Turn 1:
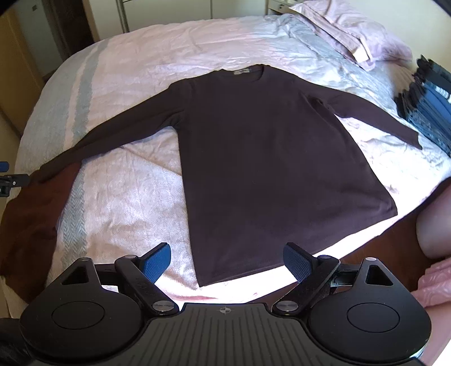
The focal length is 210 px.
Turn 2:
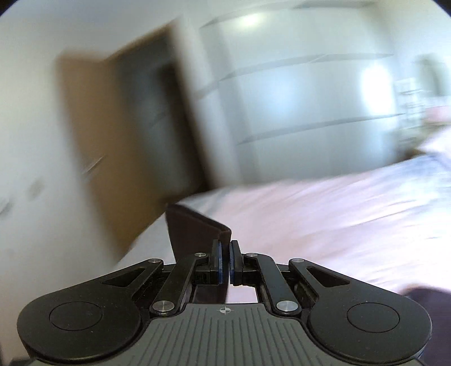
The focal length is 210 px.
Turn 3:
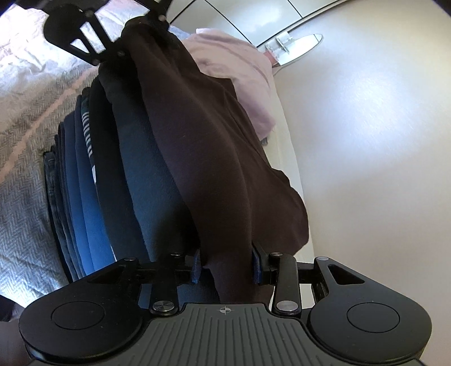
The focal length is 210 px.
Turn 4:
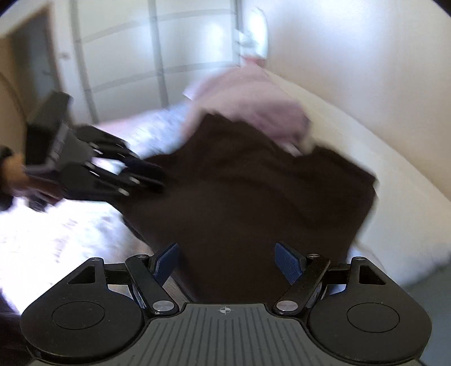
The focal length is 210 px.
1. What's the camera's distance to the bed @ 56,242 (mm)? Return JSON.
{"value_mm": 666}
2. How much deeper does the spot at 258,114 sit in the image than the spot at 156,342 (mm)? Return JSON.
{"value_mm": 700}
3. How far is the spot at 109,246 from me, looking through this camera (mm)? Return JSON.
{"value_mm": 651}
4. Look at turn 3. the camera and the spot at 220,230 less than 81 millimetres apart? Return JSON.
{"value": false}
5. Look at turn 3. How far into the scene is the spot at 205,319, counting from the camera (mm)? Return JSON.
{"value_mm": 51}
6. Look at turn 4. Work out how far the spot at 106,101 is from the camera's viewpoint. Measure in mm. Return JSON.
{"value_mm": 1926}
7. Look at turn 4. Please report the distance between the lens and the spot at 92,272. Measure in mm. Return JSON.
{"value_mm": 72}
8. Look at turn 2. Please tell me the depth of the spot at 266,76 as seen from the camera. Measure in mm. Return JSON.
{"value_mm": 1809}
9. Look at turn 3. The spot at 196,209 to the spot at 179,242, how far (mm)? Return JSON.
{"value_mm": 23}
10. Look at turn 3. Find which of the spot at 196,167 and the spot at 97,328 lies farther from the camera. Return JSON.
{"value": "spot at 196,167"}
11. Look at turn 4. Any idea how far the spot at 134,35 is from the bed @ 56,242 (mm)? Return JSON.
{"value_mm": 2086}
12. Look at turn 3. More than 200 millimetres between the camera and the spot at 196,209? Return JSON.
{"value": false}
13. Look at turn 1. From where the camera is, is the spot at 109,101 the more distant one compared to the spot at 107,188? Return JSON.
{"value": true}
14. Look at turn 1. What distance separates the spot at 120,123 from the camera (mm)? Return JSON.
{"value_mm": 503}
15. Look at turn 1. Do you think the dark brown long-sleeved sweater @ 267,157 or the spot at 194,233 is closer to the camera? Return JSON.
{"value": "spot at 194,233"}
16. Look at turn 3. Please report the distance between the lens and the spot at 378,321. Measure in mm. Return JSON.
{"value_mm": 41}
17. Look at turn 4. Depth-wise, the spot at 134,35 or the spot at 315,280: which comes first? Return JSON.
{"value": "spot at 315,280"}
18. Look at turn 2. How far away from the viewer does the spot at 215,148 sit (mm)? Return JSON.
{"value_mm": 2234}
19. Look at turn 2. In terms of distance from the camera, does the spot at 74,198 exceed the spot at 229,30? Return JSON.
{"value": false}
